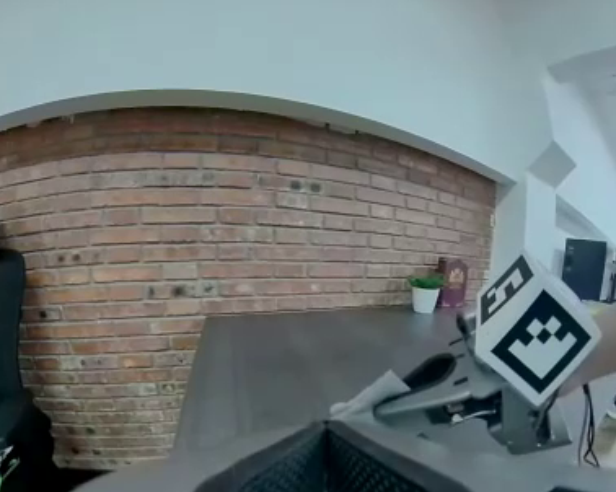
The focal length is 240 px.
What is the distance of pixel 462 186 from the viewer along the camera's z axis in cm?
110.8

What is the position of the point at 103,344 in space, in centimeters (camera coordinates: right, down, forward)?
(-70.2, 29.9, 65.5)

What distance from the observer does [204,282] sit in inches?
30.29

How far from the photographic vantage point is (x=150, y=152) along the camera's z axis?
724mm

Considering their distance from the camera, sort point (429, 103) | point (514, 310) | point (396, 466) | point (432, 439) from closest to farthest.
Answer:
point (396, 466) → point (514, 310) → point (432, 439) → point (429, 103)

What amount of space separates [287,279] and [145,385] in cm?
64.1

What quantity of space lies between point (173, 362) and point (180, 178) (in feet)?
2.014

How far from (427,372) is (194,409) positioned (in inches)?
12.61

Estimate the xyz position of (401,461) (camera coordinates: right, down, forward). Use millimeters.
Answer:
(30, 67, 56)

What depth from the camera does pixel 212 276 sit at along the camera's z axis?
30.60 inches

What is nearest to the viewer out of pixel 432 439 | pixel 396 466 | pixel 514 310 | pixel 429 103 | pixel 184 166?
pixel 396 466

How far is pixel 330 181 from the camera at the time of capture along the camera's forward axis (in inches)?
35.50

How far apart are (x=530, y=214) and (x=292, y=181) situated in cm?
120.0

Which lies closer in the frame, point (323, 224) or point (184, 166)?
point (184, 166)

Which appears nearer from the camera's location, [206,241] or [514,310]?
[514,310]

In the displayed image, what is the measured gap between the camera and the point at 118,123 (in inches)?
27.07

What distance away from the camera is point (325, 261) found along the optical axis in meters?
0.895

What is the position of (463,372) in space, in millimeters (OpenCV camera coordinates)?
(129, 100, 162)

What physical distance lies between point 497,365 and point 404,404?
9.6 cm

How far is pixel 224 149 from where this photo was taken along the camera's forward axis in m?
0.794

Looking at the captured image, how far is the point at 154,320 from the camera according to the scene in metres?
0.715

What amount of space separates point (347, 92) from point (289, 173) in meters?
0.329

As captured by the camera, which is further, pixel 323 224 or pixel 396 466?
pixel 323 224
